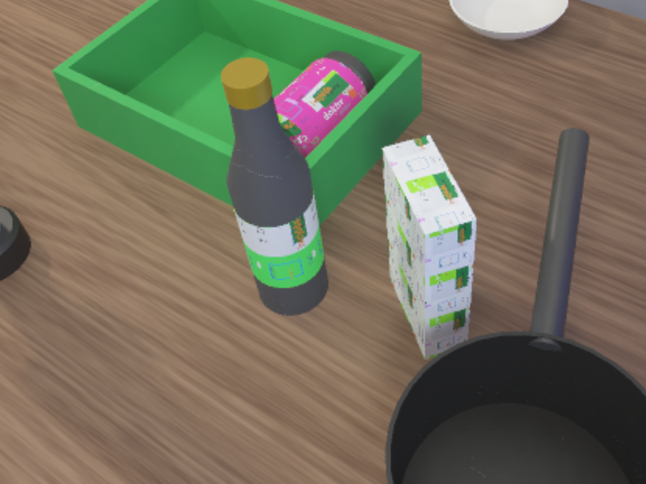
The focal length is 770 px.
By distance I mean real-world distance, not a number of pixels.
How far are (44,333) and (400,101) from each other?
0.379m

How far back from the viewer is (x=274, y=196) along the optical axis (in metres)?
0.530

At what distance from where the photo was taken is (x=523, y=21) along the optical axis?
2.776ft

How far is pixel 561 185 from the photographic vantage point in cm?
54.7

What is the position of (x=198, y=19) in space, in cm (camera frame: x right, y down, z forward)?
(-14.2, -25.5, 87.8)

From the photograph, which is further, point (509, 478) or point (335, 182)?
point (335, 182)

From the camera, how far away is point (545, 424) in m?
0.555

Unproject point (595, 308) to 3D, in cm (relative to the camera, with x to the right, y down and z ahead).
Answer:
(21.8, 5.4, 61.4)

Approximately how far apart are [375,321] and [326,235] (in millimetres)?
101

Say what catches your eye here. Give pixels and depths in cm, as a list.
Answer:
- box [428,243]: 48.8 cm
- pot [534,447]: 54.5 cm
- jar [323,98]: 69.8 cm
- bottle [273,196]: 53.0 cm

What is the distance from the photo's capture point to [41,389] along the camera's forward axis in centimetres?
62.2

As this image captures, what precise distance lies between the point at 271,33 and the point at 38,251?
327 mm

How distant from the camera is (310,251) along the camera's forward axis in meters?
0.590

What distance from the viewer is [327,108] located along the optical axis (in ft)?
2.290

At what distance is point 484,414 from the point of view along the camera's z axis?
1.852 ft

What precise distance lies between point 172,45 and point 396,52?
279 mm
